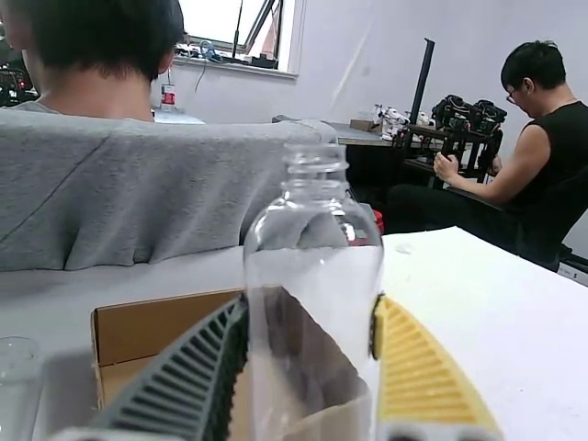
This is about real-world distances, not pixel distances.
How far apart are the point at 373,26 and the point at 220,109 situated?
1.056 m

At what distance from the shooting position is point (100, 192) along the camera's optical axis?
0.349 metres

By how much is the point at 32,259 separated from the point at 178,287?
13.8 cm

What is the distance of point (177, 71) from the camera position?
220.3cm

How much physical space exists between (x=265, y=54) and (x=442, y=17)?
3.881ft

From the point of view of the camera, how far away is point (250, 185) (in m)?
0.447

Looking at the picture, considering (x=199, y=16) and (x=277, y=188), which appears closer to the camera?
(x=277, y=188)

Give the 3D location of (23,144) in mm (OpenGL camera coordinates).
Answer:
(-192, 55, -293)

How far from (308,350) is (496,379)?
323mm

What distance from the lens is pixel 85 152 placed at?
0.313 meters

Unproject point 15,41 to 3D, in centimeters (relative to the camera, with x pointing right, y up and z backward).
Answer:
(-30.1, 19.4, -44.4)

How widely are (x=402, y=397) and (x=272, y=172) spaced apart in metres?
0.383

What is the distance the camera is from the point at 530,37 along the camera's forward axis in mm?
2449

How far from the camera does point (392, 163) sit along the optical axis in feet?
7.246

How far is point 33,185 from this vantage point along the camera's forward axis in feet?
1.049

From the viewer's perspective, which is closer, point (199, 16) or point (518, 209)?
point (518, 209)

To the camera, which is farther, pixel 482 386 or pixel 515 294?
pixel 515 294

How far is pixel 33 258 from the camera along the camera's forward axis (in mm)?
397

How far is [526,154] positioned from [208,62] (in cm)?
166.1

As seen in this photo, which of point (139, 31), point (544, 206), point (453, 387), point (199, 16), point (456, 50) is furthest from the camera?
point (456, 50)

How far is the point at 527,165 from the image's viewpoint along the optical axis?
1.275 metres

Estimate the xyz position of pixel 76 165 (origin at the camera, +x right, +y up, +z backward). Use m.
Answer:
(-0.168, 0.043, -0.320)

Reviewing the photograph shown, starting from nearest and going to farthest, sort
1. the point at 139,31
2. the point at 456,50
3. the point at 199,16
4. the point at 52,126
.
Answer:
the point at 52,126, the point at 139,31, the point at 199,16, the point at 456,50
